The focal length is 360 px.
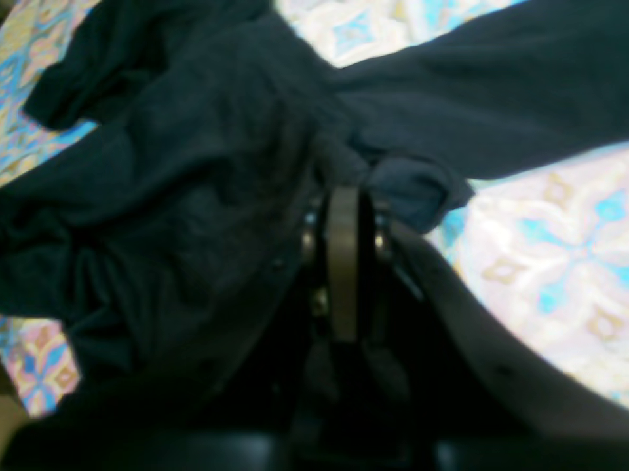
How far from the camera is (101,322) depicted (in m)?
0.220

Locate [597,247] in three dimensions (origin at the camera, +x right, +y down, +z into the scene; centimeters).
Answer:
(11.9, 0.5, 13.9)

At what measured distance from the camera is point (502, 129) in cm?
16.9

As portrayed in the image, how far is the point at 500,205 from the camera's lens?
16.1cm

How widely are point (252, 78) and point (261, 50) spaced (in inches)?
1.15

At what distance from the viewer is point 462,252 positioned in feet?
0.537

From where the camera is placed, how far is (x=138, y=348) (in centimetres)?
20.8

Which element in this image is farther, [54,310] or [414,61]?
[54,310]

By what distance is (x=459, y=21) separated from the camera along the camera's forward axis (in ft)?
0.641

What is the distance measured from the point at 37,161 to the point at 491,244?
1.363 feet

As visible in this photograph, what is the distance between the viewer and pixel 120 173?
24.6cm

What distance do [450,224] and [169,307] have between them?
0.157 meters

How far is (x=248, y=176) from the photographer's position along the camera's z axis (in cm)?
21.1

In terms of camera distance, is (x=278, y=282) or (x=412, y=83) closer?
(x=278, y=282)

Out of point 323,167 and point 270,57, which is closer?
point 323,167

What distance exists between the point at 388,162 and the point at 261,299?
0.388 feet

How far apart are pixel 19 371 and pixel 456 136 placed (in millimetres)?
358

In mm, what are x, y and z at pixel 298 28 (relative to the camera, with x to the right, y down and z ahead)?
(-10, -144, 252)

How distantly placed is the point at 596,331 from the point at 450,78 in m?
0.141

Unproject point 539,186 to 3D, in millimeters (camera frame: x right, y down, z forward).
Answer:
(104, -23, 155)

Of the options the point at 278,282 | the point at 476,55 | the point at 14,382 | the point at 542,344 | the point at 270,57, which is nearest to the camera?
the point at 278,282

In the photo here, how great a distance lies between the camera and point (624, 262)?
0.133 metres

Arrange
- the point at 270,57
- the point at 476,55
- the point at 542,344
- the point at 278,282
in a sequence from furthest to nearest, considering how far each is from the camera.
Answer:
the point at 270,57
the point at 476,55
the point at 542,344
the point at 278,282
